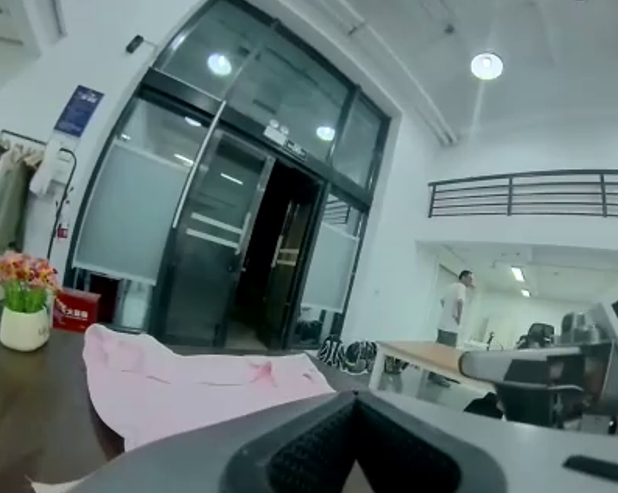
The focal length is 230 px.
The spot at pixel (558, 212) is at a depth of 2.39 m.
The spot at pixel (347, 218) is farther from the camera than the spot at pixel (172, 129) by 1.43 m.
From the camera's viewpoint, the farther of the spot at pixel (486, 355) and the spot at pixel (511, 146) is the spot at pixel (511, 146).
The spot at pixel (522, 94) lies at roughly 2.75 m from the camera.
From where the picture was taken, the spot at pixel (305, 246) is about 3.20 m away.
